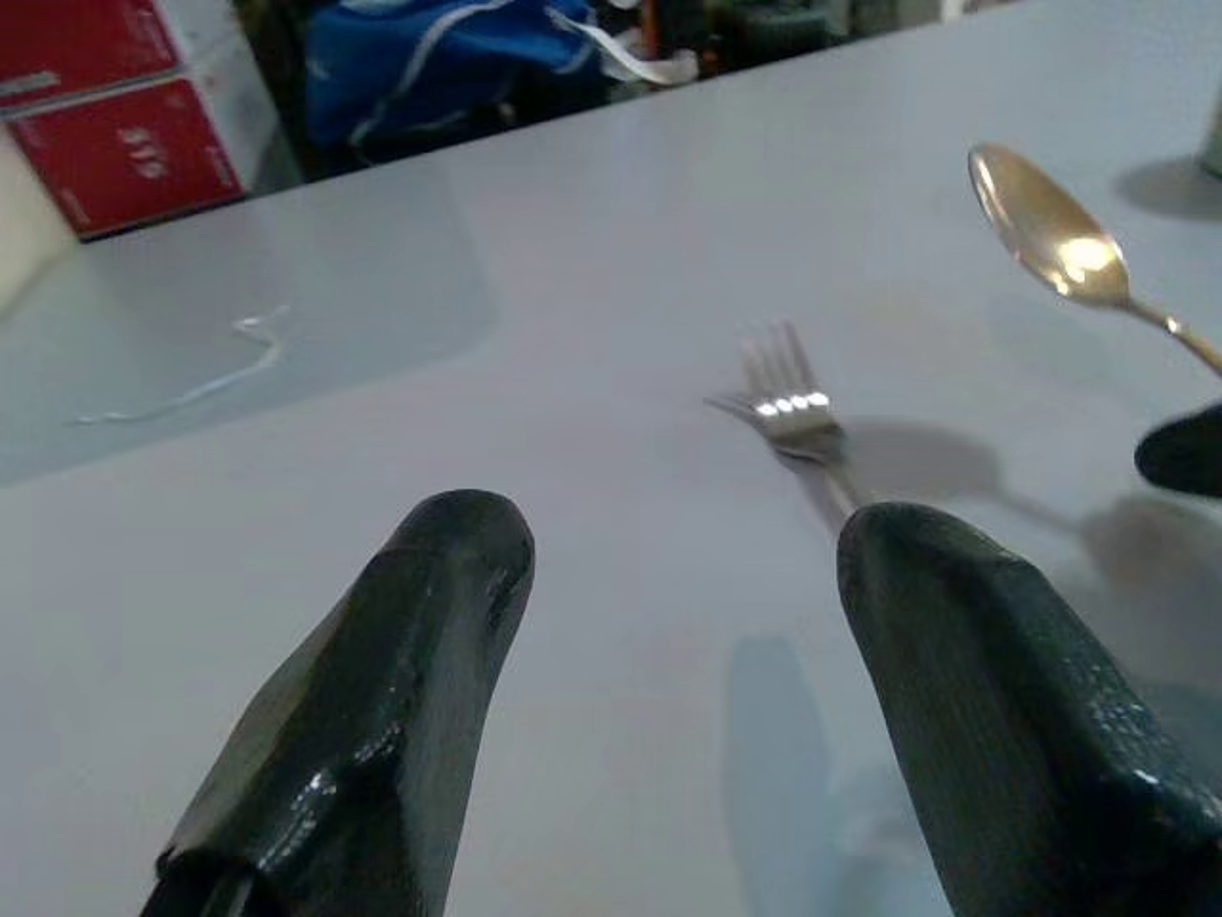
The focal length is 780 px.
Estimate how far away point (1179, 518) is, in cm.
22.5
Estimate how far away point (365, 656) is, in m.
0.066
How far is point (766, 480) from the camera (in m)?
0.264
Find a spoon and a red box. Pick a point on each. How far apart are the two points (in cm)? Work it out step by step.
Spoon: pixel (1041, 224), depth ~ 23.1 cm
Red box: pixel (172, 144), depth ~ 66.8 cm
Gap in the image plane ~ 55.3 cm
Depth gap = 66.8 - 23.1 = 43.7 cm
Total distance = sqrt(gap in the image plane**2 + depth gap**2) = sqrt(55.3**2 + 43.7**2) = 70.5 cm
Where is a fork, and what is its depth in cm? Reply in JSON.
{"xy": [783, 402], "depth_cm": 29.2}
